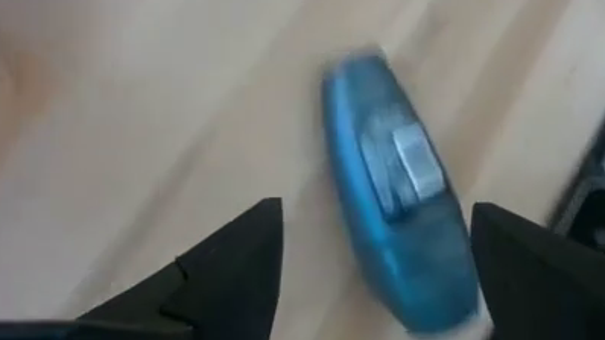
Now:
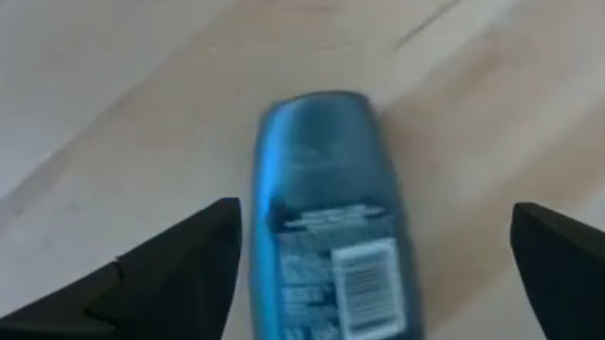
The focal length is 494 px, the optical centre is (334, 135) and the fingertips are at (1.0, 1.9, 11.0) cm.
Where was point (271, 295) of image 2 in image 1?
[361, 176]
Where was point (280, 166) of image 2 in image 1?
[348, 101]
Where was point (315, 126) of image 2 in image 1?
[361, 77]
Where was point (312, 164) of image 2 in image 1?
[365, 97]
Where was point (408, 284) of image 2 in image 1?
[435, 157]
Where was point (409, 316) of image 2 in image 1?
[443, 175]
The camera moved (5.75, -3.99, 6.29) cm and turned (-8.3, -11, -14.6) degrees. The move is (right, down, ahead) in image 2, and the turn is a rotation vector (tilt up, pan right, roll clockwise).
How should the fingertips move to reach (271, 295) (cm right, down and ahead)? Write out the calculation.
Match in image 1: (361, 176)
Lens distortion: small
Without the rotation = (361, 176) rotated by (8.3, 11, 14.6) degrees = (455, 123)
Disparity in x = 455 - 271 = 184 px
Pixels from centre = 455 - 334 = 121 px
Depth = (focal length × move right - pixels from centre × move ahead) / disparity = (494 × 5.75 - 121 × 6.29) / 184 = (2840.5 - 761.09) / 184 = 2079.41 / 184 = 11.3 cm
Right of the camera = (x - centre x) × depth / focal length = (271 - 334) × 11.3 / 494 = -1.4 cm
Down from the camera = (y - centre y) × depth / focal length = (295 - 135) × 11.3 / 494 = 3.7 cm
Offset = (right, down, depth) - fingertips = (-1.4, 3.7, 11.3) - (1.0, 1.9, 11.0) = (-2.4, 1.8, 0.3) cm
Between the fingers? maybe
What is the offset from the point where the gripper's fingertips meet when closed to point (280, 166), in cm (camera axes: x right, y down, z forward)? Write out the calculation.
Match in image 1: (348, 101)
Lens distortion: small
Without the rotation = (348, 101) rotated by (8.3, 11, 14.6) degrees = (463, 44)
Disparity in x = 463 - 280 = 183 px
Pixels from centre = 463 - 334 = 129 px
Depth = (focal length × move right - pixels from centre × move ahead) / disparity = (494 × 5.75 - 129 × 6.29) / 183 = (2840.5 - 811.41) / 183 = 2029.09 / 183 = 11.1 cm
Right of the camera = (x - centre x) × depth / focal length = (280 - 334) × 11.1 / 494 = -1.2 cm
Down from the camera = (y - centre y) × depth / focal length = (166 - 135) × 11.1 / 494 = 0.7 cm
Offset = (right, down, depth) - fingertips = (-1.2, 0.7, 11.1) - (1.0, 1.9, 11.0) = (-2.2, -1.2, 0.1) cm
Between the fingers? maybe
